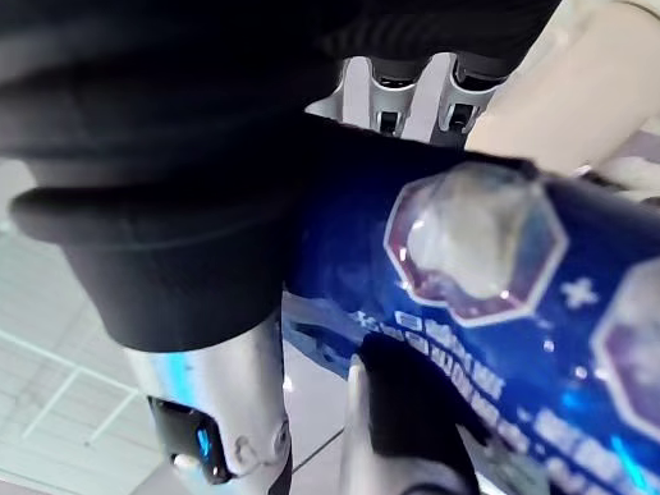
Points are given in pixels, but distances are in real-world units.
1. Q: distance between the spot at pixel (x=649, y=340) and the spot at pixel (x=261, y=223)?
That's roughly 5.7 cm.
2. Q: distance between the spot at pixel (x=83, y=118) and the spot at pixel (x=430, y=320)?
That's roughly 6.0 cm.
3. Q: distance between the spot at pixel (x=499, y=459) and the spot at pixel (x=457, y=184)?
That's roughly 4.7 cm.
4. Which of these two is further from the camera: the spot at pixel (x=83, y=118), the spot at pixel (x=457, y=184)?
The farther one is the spot at pixel (x=457, y=184).
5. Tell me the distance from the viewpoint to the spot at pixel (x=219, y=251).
The camera is 6.2 cm from the spot at pixel (x=219, y=251).
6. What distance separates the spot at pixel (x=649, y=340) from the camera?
I'd say 5.0 cm.
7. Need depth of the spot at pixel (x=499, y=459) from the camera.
Maybe 6.4 cm.
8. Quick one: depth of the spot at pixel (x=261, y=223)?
The spot at pixel (x=261, y=223) sits about 6.3 cm away.
